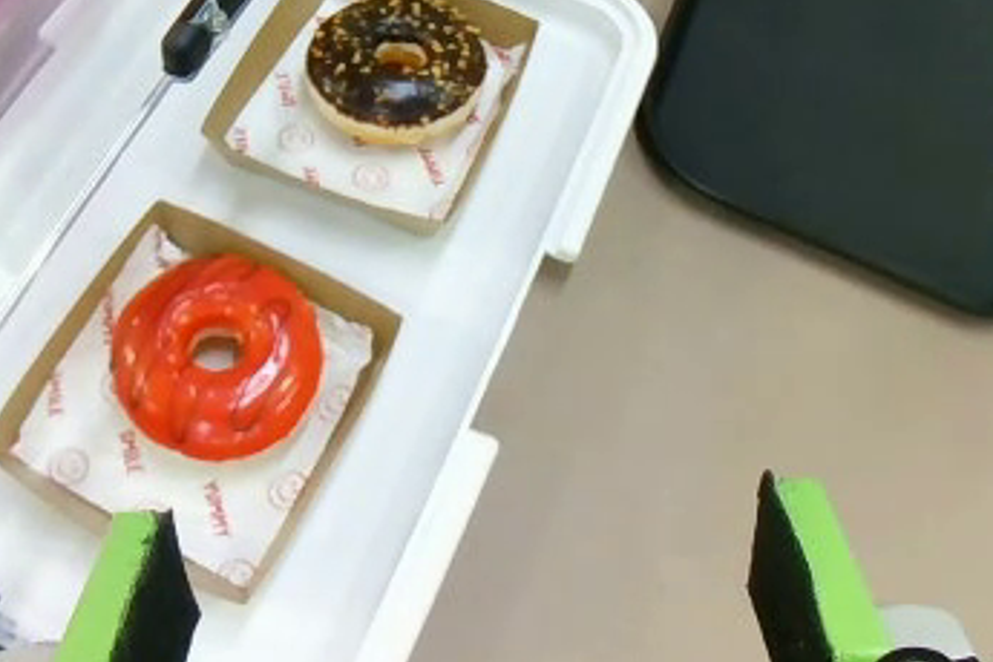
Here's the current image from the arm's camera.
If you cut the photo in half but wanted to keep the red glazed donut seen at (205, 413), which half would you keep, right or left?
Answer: Left.
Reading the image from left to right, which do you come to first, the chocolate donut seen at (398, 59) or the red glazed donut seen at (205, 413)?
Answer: The red glazed donut.
